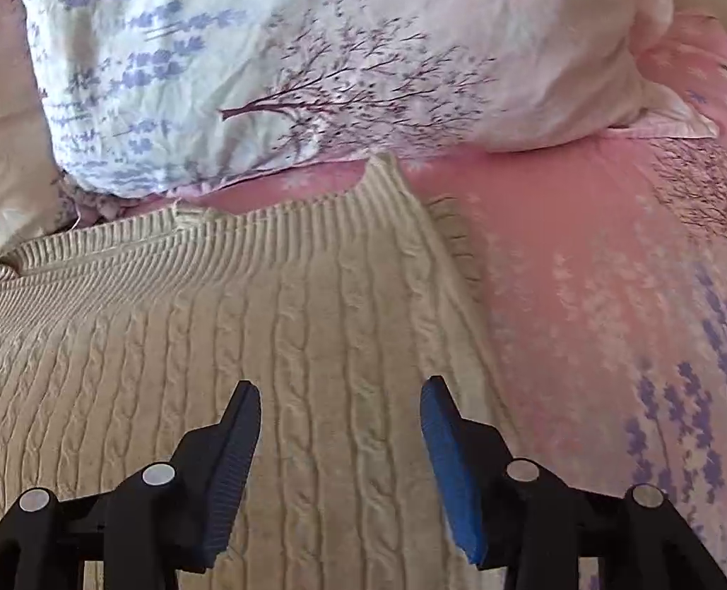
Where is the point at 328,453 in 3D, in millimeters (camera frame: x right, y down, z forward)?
(-12, 56, 147)

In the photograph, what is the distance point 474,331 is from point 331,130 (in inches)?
5.07

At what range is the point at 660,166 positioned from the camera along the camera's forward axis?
0.704ft

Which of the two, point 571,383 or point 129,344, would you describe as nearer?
point 571,383

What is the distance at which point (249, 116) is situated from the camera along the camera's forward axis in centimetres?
20.9

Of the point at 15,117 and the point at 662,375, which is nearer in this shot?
the point at 662,375

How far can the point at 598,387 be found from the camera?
6.28 inches

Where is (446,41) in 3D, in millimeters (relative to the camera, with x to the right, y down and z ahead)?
(40, -116, 173)

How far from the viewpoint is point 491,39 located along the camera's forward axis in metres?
0.171

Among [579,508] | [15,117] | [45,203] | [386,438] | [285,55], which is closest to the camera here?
[579,508]

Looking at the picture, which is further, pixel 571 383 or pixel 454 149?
pixel 454 149

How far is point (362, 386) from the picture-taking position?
0.517 ft

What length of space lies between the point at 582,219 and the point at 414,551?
0.176 meters

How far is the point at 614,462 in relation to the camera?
0.455 ft

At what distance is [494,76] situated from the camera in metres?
0.185

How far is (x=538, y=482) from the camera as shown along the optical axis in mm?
73

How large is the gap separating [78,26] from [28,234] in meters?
0.172

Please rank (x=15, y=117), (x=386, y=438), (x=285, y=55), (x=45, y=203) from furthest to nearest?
1. (x=45, y=203)
2. (x=15, y=117)
3. (x=285, y=55)
4. (x=386, y=438)

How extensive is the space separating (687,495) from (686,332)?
0.242 ft

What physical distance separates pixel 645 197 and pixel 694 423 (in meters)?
0.129

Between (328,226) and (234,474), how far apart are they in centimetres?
15.2

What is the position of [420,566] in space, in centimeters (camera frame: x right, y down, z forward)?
(2.0, 9.1, 12.4)

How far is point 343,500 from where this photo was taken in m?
0.138
